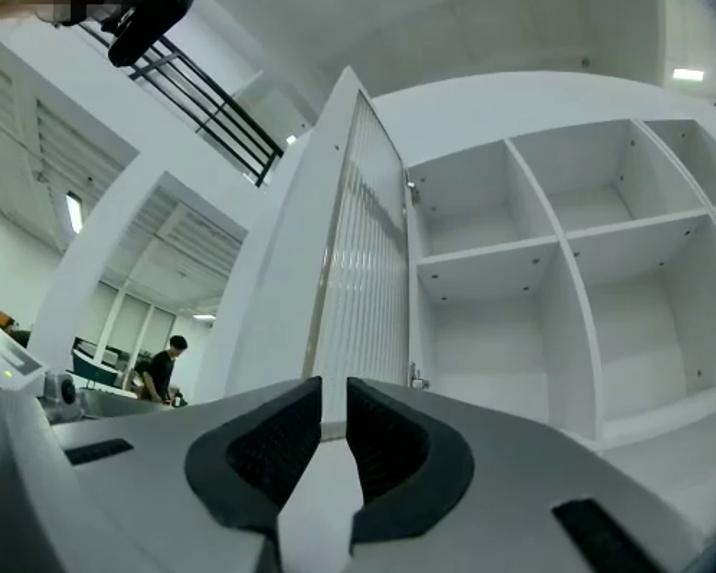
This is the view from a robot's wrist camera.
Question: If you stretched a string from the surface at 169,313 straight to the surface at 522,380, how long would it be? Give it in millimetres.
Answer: about 6783mm

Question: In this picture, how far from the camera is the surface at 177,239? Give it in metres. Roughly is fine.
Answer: about 1.88m

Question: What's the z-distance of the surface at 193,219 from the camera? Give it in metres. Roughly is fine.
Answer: about 1.60m

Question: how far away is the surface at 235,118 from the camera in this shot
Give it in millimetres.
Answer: about 1667mm

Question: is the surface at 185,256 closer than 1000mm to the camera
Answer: no

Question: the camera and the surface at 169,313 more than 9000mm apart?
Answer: no

